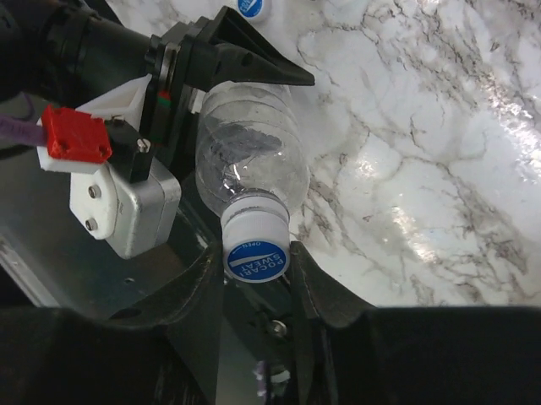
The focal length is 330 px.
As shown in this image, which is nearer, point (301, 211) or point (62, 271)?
point (301, 211)

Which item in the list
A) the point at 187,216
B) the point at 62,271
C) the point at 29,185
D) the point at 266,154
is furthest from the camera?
the point at 62,271

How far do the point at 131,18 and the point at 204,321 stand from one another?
396 millimetres

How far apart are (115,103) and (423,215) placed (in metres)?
0.290

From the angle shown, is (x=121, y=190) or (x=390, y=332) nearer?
(x=390, y=332)

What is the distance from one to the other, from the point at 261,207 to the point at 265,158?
3.3cm

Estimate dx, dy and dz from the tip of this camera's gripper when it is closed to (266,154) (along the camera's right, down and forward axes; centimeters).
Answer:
(0.3, -4.4, 1.7)

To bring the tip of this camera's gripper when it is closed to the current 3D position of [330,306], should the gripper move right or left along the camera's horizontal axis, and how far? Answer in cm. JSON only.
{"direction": "right", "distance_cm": 1.9}

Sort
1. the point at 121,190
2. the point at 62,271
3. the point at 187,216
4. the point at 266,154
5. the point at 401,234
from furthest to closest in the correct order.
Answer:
the point at 62,271 > the point at 187,216 > the point at 401,234 > the point at 266,154 > the point at 121,190

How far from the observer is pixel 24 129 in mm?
102

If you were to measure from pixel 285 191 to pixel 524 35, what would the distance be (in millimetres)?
233

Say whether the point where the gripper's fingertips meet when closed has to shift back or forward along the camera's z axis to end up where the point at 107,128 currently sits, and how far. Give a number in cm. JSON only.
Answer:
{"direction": "back", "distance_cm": 2.0}

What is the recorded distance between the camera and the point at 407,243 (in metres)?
0.345

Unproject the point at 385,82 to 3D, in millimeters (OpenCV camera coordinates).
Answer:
(101, -109, 296)

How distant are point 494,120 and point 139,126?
10.89 inches

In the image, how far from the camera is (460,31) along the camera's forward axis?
0.261 meters

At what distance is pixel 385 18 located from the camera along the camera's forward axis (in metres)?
0.277

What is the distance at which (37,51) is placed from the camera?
0.172 metres

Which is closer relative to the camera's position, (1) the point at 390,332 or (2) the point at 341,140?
(1) the point at 390,332

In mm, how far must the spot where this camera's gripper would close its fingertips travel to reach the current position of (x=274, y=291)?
310

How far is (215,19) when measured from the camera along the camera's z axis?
184 millimetres

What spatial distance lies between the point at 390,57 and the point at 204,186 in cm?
21.5

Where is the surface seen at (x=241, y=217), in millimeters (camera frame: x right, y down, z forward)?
(-13, 5, 140)

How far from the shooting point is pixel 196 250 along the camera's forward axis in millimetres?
463

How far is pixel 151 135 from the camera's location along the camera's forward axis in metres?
0.176

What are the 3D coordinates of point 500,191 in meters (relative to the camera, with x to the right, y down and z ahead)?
(0.203, -0.012, 0.293)

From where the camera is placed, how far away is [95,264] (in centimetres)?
57.2
